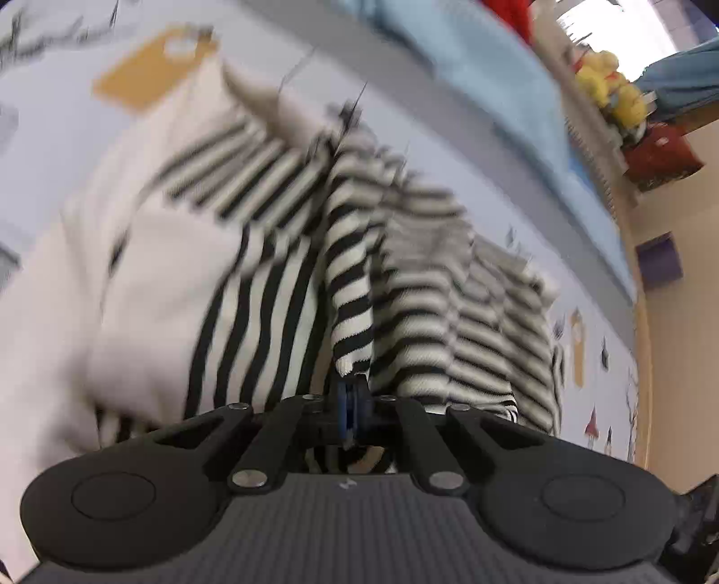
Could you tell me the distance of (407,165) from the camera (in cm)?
30.1

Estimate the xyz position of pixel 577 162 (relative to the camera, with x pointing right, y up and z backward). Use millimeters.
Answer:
(643, 399, -734)

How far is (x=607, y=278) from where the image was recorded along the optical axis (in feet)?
2.074

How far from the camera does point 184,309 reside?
0.505 ft

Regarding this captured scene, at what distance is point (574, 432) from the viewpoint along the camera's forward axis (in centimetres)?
37.8

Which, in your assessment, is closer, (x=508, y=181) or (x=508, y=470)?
(x=508, y=470)

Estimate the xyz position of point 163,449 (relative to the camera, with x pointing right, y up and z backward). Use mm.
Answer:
(-43, -34, -63)

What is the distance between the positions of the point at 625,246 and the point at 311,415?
1.233 m

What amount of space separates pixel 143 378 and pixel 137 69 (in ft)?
0.750

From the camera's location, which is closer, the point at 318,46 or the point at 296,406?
the point at 296,406

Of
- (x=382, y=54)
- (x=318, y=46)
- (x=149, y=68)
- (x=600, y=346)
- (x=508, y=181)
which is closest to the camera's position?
(x=149, y=68)

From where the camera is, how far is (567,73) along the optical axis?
0.729 m

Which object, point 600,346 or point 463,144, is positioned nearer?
point 463,144

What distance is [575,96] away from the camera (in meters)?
0.784

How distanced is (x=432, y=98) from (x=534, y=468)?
44.3cm

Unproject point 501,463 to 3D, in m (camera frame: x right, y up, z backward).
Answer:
(0.033, -0.035, -0.061)

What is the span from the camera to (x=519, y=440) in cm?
7.3

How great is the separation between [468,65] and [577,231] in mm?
388

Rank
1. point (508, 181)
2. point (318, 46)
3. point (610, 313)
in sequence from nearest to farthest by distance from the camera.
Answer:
point (318, 46), point (508, 181), point (610, 313)

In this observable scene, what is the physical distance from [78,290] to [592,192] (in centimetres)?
108.3

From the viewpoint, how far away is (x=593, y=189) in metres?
0.773

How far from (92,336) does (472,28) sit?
22.99 inches

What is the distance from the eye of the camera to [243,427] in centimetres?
8.4
